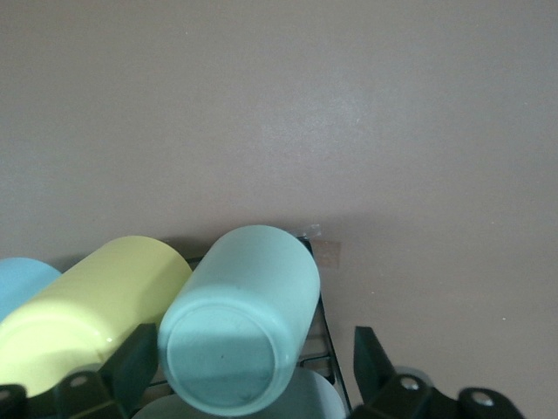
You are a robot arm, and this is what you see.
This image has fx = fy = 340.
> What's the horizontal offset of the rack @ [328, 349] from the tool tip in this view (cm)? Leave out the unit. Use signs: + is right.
5.3
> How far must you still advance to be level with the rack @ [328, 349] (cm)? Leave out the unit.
12.3
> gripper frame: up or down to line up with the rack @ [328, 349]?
down
